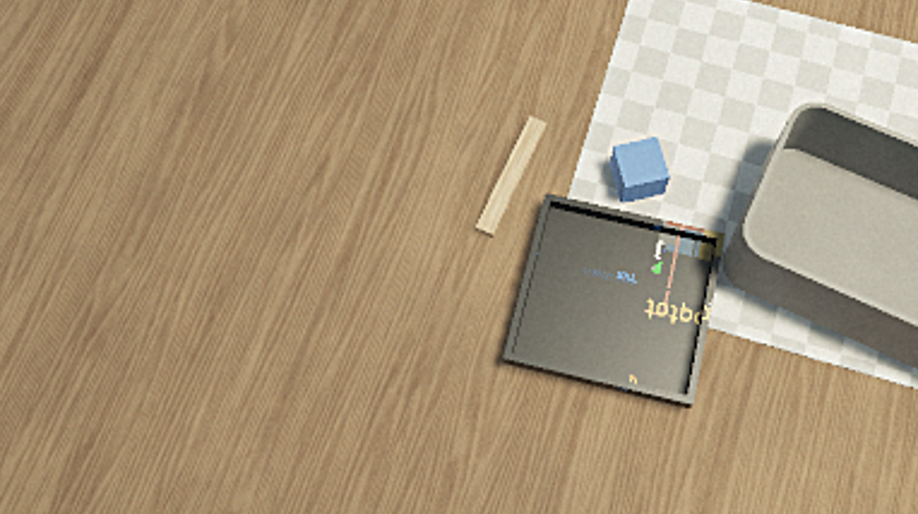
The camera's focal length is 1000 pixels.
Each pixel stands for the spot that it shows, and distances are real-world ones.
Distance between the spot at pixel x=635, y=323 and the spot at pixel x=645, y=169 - 0.118 m
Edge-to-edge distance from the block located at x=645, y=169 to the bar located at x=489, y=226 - 0.060 m
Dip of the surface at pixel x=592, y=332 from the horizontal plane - 0 deg
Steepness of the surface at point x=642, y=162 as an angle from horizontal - 0 deg
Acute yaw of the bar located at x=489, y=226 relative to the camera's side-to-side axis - 65 deg
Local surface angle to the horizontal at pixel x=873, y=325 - 90 deg
